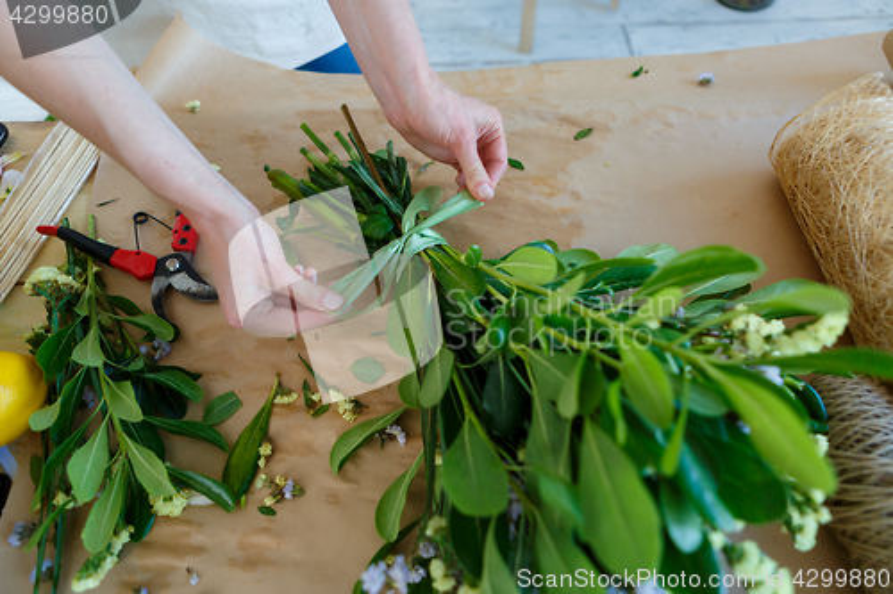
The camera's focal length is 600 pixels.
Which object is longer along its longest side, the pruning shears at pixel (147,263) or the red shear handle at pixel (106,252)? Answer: pruning shears
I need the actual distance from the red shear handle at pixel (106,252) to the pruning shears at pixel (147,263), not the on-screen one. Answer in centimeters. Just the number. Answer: 4.2
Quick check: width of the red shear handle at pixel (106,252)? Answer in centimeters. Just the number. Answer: 1.8
